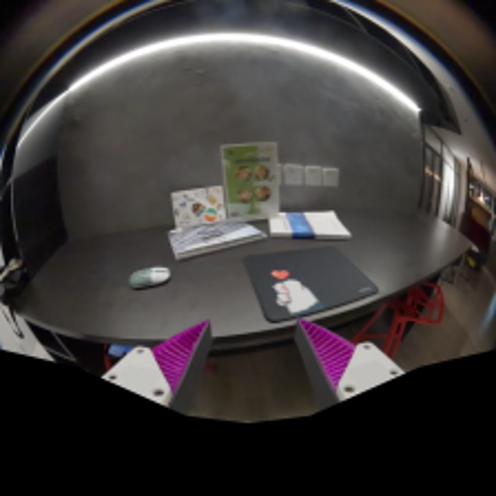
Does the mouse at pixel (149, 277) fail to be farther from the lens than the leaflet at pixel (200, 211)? Yes
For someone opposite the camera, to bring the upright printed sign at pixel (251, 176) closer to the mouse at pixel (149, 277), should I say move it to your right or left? Right
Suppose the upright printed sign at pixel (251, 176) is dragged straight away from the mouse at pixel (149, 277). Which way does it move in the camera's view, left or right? Right
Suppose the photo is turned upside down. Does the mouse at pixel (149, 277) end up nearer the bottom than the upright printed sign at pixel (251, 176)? No
